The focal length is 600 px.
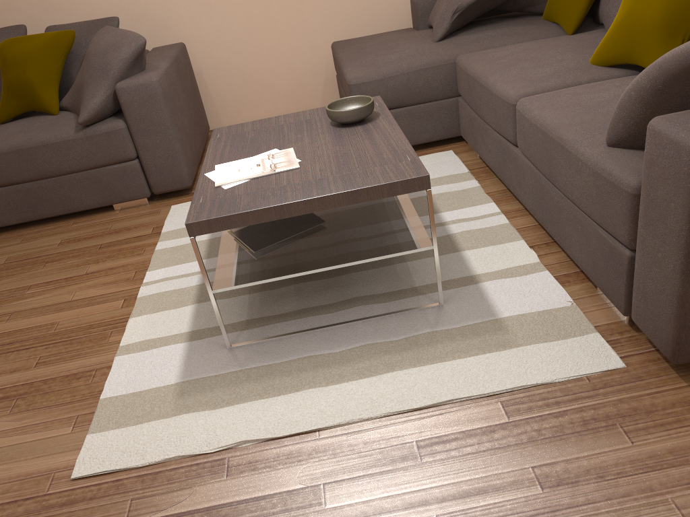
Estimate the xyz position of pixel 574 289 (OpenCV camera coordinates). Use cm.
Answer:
(87, 12, 228)

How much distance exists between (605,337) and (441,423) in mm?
663

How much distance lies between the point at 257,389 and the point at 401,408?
0.52m

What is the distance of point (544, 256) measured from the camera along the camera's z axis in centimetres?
251

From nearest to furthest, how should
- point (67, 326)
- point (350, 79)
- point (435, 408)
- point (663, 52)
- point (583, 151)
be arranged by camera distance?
point (435, 408)
point (583, 151)
point (663, 52)
point (67, 326)
point (350, 79)

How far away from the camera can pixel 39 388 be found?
7.60 ft

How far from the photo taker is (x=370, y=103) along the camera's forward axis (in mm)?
2633

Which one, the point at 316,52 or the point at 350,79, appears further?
the point at 316,52

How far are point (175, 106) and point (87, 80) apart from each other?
51 cm

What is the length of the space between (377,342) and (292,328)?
371 millimetres

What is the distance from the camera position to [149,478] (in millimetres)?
1824

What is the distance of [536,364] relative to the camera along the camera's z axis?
1955mm

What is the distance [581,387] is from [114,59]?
302 cm

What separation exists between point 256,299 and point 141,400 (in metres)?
0.67

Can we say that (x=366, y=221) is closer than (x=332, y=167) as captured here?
No

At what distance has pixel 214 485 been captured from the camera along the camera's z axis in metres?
1.76

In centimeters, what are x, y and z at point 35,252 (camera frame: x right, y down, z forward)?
(-180, -4, 347)

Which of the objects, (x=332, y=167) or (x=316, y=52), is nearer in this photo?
(x=332, y=167)

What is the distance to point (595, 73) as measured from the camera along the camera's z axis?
107 inches

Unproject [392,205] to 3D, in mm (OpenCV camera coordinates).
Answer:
(203, -226, 2558)

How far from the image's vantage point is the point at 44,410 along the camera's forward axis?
219 cm

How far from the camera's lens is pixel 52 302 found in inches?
114

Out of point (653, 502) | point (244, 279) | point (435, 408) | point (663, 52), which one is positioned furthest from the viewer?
point (663, 52)
